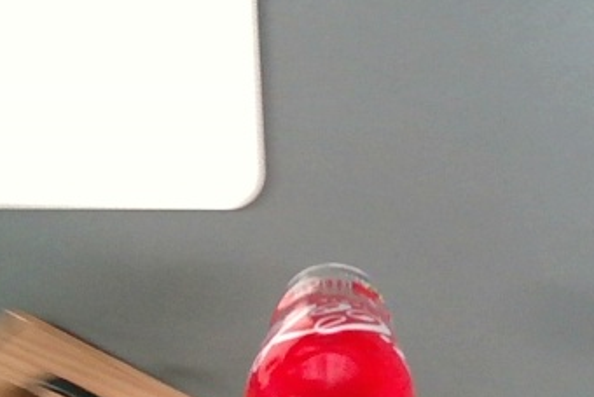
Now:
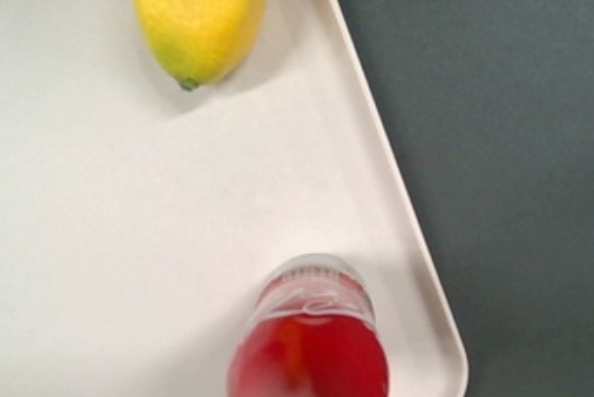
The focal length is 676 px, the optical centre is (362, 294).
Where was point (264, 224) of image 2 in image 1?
[173, 67]
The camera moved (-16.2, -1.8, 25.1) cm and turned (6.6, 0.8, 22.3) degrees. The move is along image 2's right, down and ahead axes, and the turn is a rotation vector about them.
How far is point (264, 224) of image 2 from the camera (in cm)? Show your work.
In image 1: (173, 67)
Lens distortion: small
Corrected for the turn = (173, 67) rotated by (-6.6, -0.8, -22.3) degrees = (112, 236)
Disparity in x = 112 - 264 = -152 px
Pixels from centre = 112 - 362 = -250 px
Depth = (focal length * move right - pixels from centre * move ahead) / disparity = (676 * (-16.2) - (-250) * 25.1) / (-152) = (-10951.2 - (-6275)) / (-152) = -4676.2 / (-152) = 30.8 cm
